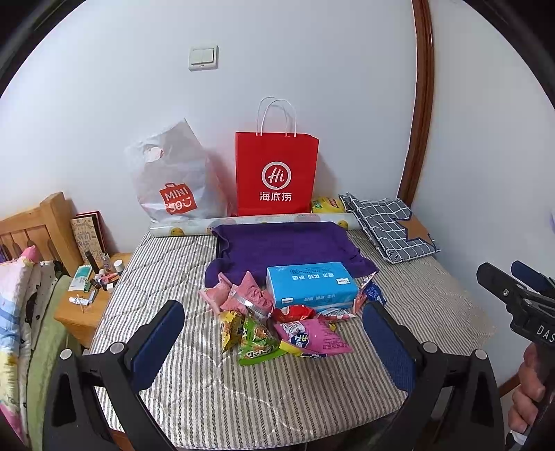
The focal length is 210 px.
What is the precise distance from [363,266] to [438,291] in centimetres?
23.5

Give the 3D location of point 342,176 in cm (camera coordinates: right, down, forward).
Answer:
(25.5, -24.1, 73.3)

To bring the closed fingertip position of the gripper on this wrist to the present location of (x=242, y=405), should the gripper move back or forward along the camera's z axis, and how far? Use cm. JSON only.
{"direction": "forward", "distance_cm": 9.1}

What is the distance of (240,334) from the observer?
298 millimetres

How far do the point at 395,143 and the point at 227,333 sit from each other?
85.0cm

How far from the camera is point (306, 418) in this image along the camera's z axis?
20.8 cm

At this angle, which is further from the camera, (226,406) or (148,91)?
(148,91)

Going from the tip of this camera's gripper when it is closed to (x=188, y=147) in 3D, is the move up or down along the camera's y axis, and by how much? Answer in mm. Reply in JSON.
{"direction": "up", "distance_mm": 270}

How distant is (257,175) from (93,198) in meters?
0.661

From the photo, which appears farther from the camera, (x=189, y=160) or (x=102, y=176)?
(x=102, y=176)

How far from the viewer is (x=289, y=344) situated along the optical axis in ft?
0.896

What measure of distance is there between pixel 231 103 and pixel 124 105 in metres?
0.365

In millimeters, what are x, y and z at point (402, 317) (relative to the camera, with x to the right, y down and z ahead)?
(263, 155, 358)

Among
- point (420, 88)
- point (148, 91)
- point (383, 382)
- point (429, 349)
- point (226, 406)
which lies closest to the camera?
point (429, 349)

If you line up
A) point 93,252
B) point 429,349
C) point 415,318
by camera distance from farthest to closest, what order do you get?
point 93,252, point 415,318, point 429,349

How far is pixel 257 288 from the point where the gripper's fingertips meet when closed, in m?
0.223

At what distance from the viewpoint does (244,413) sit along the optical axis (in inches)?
8.33

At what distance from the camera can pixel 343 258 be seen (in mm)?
508

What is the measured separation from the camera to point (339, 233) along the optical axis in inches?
22.64

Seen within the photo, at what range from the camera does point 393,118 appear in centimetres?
61.5

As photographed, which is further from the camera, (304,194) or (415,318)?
(304,194)

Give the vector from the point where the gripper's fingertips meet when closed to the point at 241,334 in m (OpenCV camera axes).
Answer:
(-0.049, 0.106, 0.168)

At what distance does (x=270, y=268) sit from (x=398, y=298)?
298 mm

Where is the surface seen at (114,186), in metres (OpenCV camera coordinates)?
(-0.581, -0.199, 0.600)

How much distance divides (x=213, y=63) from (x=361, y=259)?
2.240 feet

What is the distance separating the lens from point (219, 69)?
0.463m

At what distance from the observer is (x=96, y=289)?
0.557m
